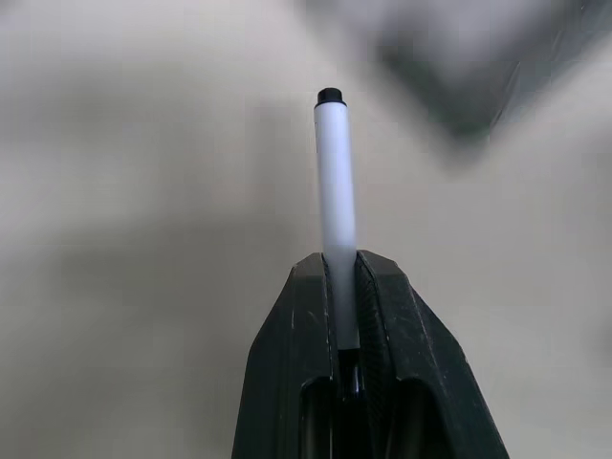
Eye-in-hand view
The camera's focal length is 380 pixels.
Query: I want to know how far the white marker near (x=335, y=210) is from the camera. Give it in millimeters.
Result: Somewhere near 91 mm.
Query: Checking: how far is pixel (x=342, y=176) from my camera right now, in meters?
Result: Somewhere near 0.093 m.
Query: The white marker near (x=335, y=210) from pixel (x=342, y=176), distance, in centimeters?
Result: Around 0.9 cm, point to point.
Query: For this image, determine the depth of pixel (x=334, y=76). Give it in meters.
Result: It's about 0.147 m away.
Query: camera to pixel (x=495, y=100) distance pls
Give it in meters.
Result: About 0.156 m from the camera.
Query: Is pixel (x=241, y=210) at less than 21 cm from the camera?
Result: Yes.
